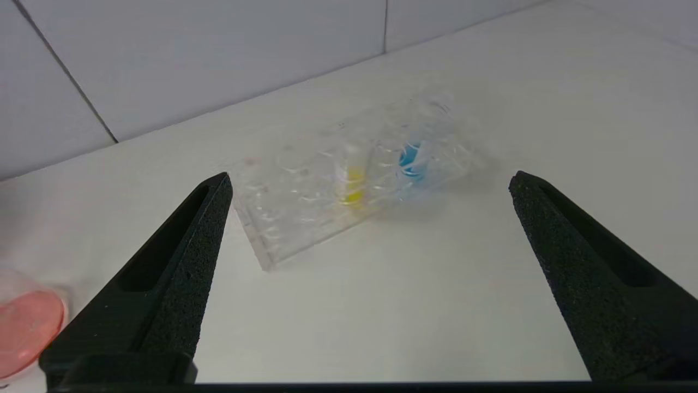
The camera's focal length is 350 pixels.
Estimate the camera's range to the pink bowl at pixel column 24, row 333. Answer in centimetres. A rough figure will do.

29

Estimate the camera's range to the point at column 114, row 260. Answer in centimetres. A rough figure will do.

34

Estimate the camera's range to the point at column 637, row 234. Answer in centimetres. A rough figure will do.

35

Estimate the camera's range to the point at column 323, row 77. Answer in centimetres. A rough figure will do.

52

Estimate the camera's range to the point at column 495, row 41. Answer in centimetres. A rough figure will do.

58

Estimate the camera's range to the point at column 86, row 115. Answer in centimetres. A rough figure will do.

40

